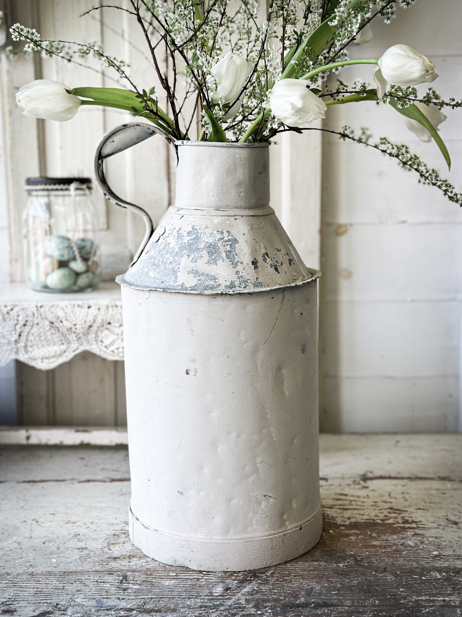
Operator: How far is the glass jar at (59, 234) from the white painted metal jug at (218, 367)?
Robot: 40.4 cm
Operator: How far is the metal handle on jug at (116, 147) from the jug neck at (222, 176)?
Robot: 11.8 cm
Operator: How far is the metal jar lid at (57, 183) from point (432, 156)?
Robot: 49.4 cm
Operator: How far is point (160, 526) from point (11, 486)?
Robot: 26.6 cm
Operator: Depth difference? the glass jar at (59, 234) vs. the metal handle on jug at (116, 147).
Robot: 27.0 cm
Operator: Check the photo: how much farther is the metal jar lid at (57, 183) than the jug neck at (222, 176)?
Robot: 26.3 cm
